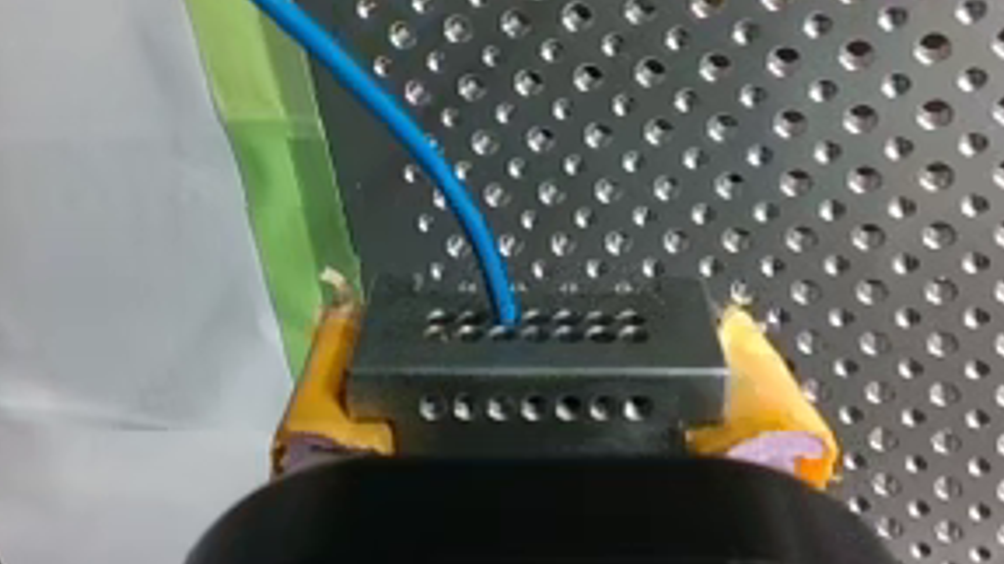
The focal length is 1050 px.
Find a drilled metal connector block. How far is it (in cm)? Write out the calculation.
Pixel: (582, 380)
Opposite edges: (351, 365), (726, 369)
Size in pixels = sqrt((726 - 351)**2 + (369 - 365)**2) = 375 px
True size ~ 3.9 cm
Distance = focal length * true size / size in pixels = 1050 * 3.9 / 375 = 10.9 cm
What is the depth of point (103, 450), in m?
0.52
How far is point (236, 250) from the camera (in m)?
0.42
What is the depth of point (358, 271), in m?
0.40
